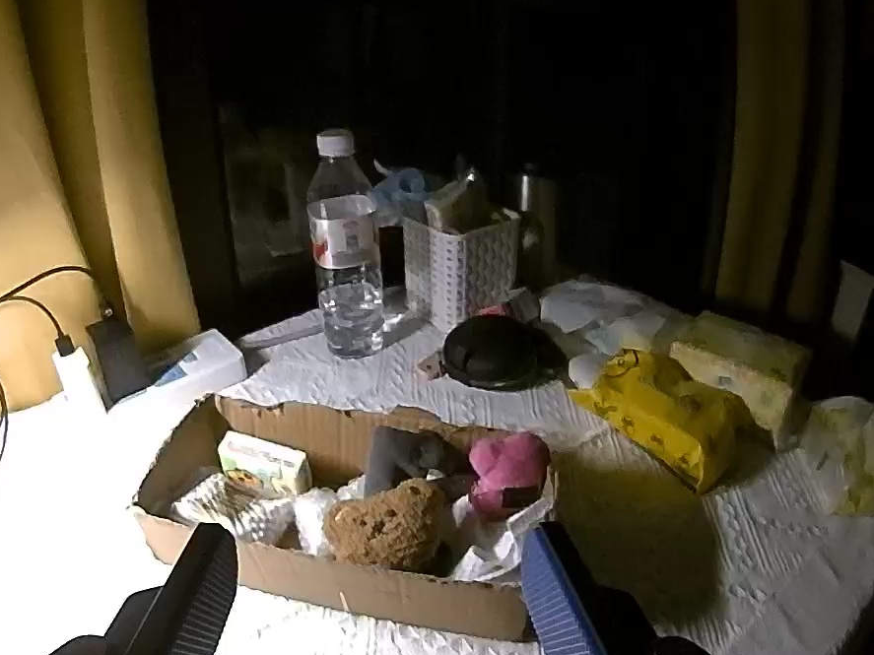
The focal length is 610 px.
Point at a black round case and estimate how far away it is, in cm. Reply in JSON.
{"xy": [492, 356], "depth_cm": 54.6}
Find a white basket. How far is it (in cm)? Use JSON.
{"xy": [457, 267], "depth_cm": 60.5}
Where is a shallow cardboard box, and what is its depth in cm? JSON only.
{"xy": [388, 587], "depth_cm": 33.1}
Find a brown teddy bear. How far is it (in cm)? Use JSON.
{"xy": [388, 523], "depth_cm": 34.4}
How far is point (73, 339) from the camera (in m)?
0.518
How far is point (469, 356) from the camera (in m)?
0.545
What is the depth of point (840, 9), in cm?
56.9
